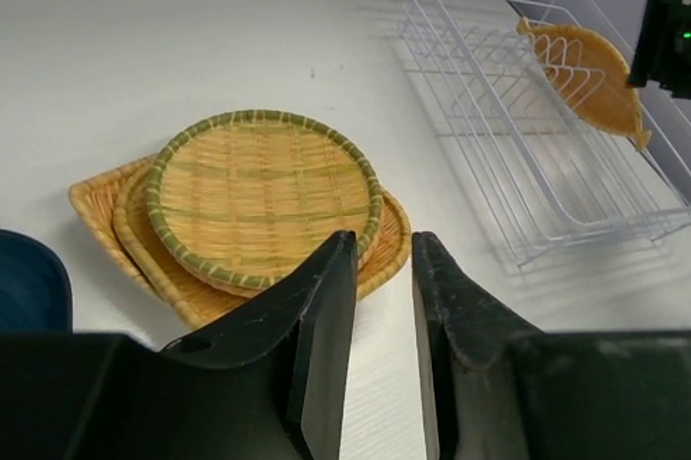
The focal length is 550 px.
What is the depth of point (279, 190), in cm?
44.1
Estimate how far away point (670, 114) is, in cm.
83.9
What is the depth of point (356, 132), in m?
0.603
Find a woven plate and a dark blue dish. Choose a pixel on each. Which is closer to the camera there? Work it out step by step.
Woven plate: at (248, 190), depth ≈ 43.2 cm
Dark blue dish: at (9, 281), depth ≈ 35.9 cm
Depths: 35.9 < 43.2
Closer to the camera: dark blue dish
